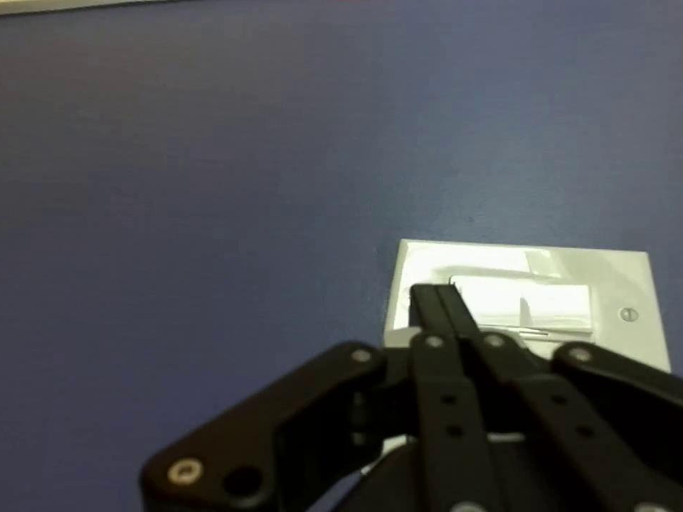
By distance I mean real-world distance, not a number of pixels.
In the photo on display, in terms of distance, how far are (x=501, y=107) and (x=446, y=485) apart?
1.080 ft

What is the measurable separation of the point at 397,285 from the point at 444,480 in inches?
7.71

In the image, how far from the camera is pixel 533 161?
31.8 cm

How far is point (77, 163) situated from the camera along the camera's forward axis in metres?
0.373

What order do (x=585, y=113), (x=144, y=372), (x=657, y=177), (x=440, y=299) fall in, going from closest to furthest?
(x=440, y=299)
(x=144, y=372)
(x=657, y=177)
(x=585, y=113)

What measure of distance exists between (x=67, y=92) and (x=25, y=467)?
0.330m

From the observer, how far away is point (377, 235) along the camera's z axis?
11.68 inches

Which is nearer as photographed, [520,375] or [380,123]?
[520,375]

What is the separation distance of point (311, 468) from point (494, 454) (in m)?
0.037

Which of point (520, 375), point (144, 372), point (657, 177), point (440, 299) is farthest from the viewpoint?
point (657, 177)

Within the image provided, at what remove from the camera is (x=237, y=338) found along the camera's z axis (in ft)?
0.865

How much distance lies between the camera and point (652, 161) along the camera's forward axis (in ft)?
0.999

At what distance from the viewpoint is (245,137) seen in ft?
1.221

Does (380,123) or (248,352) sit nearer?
(248,352)

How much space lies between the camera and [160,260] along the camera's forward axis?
0.303m

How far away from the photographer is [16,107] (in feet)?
1.429

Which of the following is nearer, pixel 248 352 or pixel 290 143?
pixel 248 352

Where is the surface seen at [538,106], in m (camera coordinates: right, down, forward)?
(0.134, -0.101, 0.354)

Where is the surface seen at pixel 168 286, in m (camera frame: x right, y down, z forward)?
(-0.096, 0.017, 0.290)

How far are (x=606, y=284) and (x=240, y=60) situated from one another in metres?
0.340

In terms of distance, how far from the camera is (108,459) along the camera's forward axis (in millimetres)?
229

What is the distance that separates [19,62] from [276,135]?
0.301 m

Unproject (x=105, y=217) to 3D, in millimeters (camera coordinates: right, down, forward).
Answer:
(-150, -24, 332)
